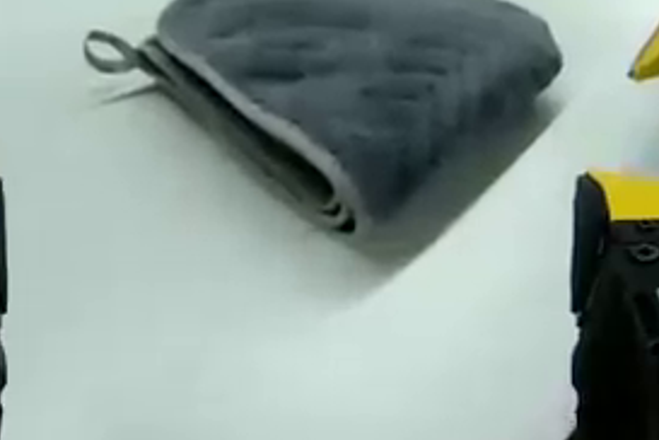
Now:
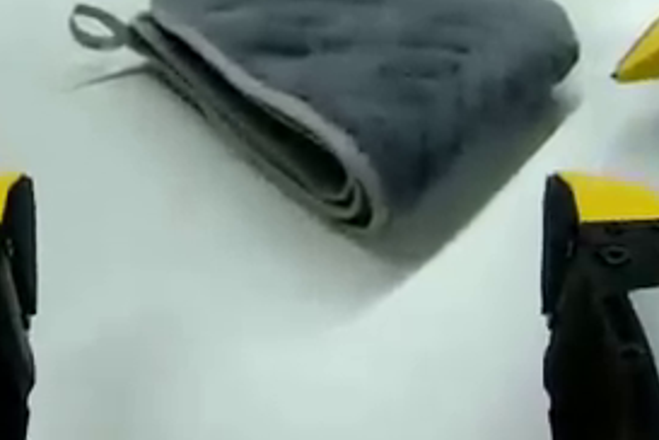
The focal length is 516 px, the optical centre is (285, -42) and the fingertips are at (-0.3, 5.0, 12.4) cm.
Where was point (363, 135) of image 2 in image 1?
[346, 153]
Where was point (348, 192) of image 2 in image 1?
[336, 203]
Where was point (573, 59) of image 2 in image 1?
[556, 68]
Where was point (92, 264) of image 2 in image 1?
[110, 277]
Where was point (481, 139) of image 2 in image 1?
[459, 151]
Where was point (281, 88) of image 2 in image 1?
[275, 111]
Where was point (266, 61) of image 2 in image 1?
[262, 86]
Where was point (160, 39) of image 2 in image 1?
[168, 63]
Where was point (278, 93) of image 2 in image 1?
[272, 116]
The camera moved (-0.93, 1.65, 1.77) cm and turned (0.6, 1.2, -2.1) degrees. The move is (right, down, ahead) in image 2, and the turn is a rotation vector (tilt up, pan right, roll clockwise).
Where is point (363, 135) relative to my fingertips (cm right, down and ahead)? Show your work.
In image 1: (346, 153)
Lens distortion: small
Corrected for the turn = (346, 153) rotated by (-0.6, -1.2, 2.1) degrees = (328, 161)
Shift in x = 328 − 363 = -35 px
Pixels from centre = 328 − 285 = 43 px
Depth = (focal length × move right − pixels from centre × move ahead) / shift = (516 × (-0.93) − 43 × 1.77) / (-35) = (-479.88 − 76.11) / (-35) = -555.99 / (-35) = 15.9 cm
Right of the camera ≈ 2.5 cm
Down from the camera ≈ 5.7 cm
From the fingertips = (right, down, depth) − fingertips = (2.5, 5.7, 15.9) − (-0.3, 5.0, 12.4) = (2.8, 0.7, 3.5) cm
Between the fingers? no
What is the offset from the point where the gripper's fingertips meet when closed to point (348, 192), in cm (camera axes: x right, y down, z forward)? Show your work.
In image 1: (336, 203)
Lens distortion: significant, but it mostly cancels in the depth
Corrected for the turn = (336, 203) rotated by (-0.6, -1.2, 2.1) degrees = (316, 211)
Shift in x = 316 − 348 = -32 px
Pixels from centre = 316 − 285 = 31 px
Depth = (focal length × move right − pixels from centre × move ahead) / shift = (516 × (-0.93) − 31 × 1.77) / (-32) = (-479.88 − 54.87) / (-32) = -534.75 / (-32) = 16.7 cm
Right of the camera ≈ 2.2 cm
Down from the camera ≈ 8.2 cm
From the fingertips = (right, down, depth) − fingertips = (2.2, 8.2, 16.7) − (-0.3, 5.0, 12.4) = (2.5, 3.2, 4.3) cm
Between the fingers? no
